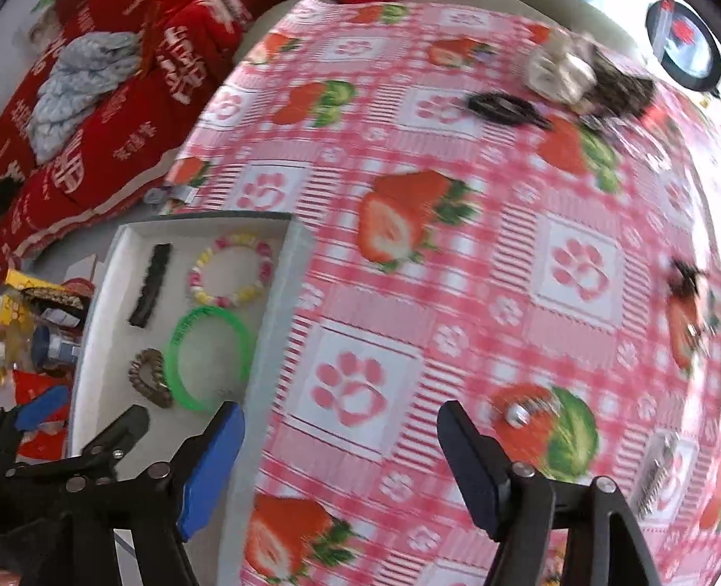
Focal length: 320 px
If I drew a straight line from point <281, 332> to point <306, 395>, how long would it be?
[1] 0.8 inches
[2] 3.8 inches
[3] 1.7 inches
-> 3
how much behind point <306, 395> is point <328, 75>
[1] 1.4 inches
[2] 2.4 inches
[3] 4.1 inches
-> 3
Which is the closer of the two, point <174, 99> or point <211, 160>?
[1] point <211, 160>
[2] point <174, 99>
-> 1
